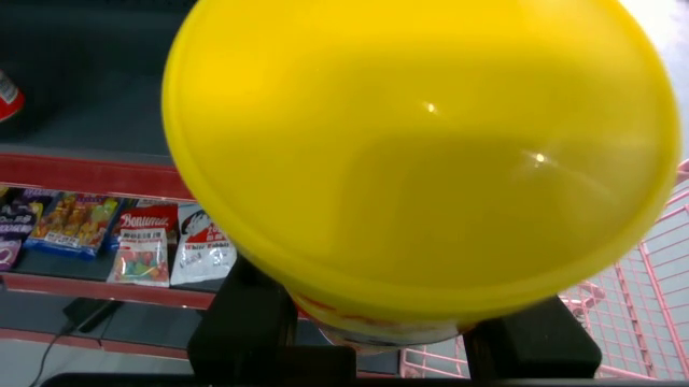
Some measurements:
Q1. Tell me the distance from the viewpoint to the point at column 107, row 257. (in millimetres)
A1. 733

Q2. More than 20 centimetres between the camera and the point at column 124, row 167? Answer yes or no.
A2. Yes

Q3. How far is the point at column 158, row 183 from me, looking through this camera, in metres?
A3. 0.360

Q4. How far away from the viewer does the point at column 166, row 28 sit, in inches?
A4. 19.8

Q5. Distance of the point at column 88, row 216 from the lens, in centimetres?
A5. 76.0

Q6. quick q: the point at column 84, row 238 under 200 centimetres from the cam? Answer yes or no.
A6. Yes

